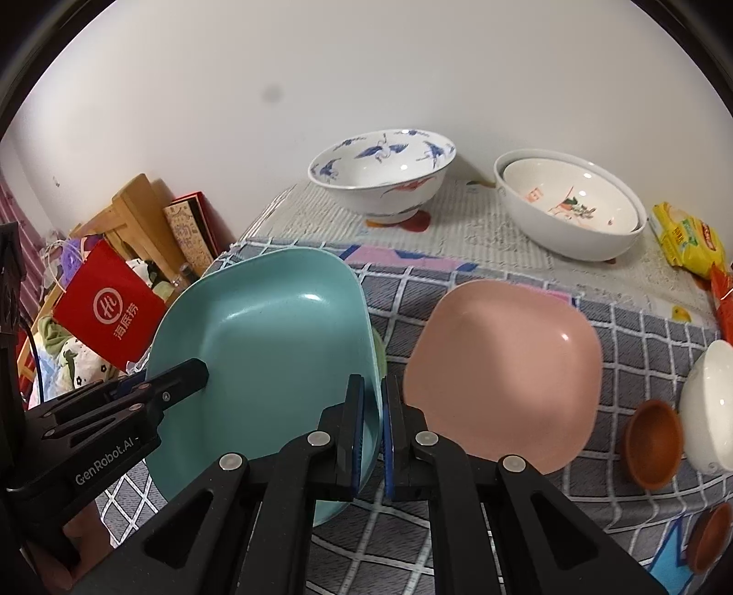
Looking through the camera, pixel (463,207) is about 34 cm away.
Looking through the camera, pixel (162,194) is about 59 cm away.
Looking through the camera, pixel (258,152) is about 44 cm away.
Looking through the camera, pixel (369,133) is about 35 cm away.
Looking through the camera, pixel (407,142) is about 35 cm away.
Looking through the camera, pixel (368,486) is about 16 cm away.
